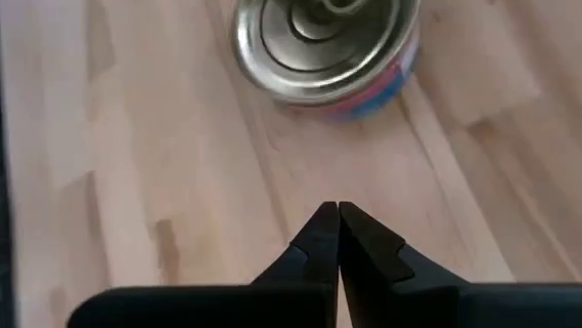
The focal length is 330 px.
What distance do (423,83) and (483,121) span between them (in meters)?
0.032

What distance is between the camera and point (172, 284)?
0.201 metres

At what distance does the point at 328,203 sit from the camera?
10.3 cm

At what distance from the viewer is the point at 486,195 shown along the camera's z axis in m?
0.139

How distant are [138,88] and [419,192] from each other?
19.9 cm

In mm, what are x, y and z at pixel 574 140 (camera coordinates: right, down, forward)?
(116, -9, 128)

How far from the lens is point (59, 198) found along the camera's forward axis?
0.835 feet

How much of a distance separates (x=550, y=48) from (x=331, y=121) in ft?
0.337

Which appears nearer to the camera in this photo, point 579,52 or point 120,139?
point 579,52

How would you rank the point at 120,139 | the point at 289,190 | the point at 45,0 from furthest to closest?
the point at 45,0 → the point at 120,139 → the point at 289,190

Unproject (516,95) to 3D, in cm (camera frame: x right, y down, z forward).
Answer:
(9.9, -3.0, 13.9)

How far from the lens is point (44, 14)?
301 millimetres

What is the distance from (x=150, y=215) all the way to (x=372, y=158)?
14.4cm

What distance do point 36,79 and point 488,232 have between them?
353 millimetres

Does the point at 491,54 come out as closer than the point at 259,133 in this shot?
Yes

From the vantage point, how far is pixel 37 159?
0.273 metres

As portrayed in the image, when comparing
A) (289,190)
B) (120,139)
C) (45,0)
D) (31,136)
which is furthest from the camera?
(45,0)

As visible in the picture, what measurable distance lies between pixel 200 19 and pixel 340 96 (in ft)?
0.460

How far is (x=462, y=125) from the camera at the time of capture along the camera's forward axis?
0.147 m

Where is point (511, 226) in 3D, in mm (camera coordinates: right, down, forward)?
(93, 26, 133)

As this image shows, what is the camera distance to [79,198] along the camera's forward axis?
0.806ft

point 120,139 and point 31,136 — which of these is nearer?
point 120,139

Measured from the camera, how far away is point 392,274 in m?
0.061
